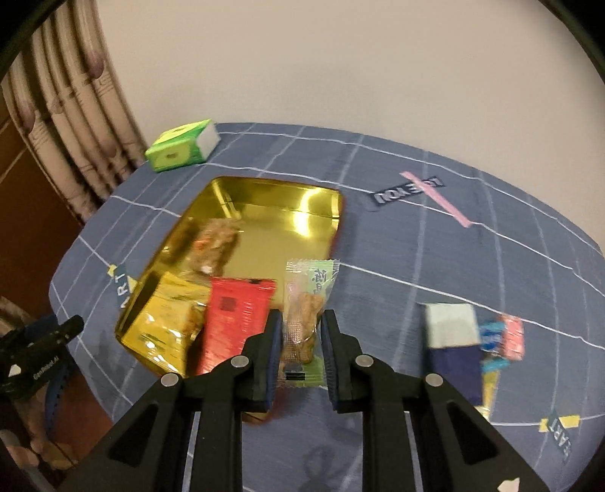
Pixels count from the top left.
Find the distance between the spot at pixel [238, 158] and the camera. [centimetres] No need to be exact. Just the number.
39
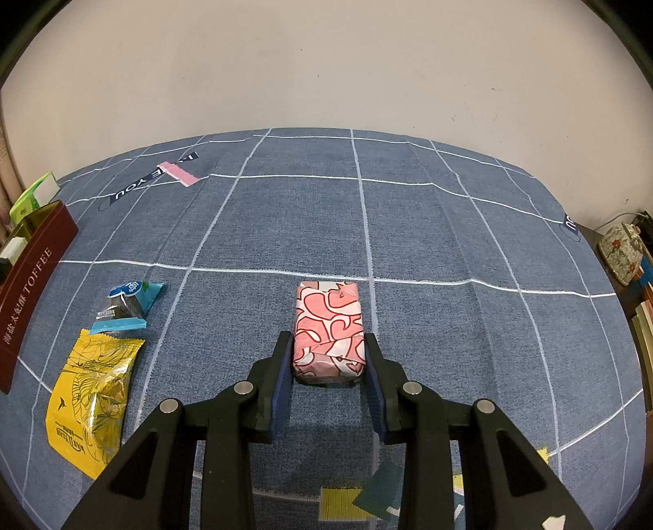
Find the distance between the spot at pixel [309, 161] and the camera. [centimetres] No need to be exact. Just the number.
26
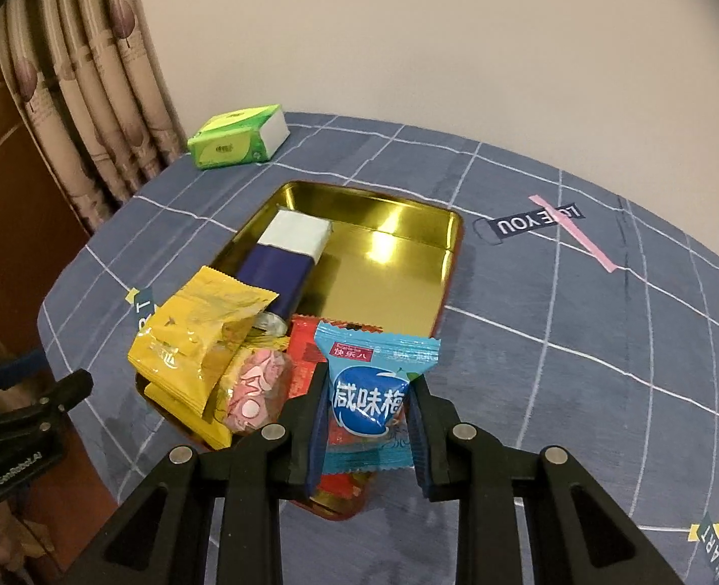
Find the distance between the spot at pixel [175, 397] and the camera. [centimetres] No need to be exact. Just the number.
17
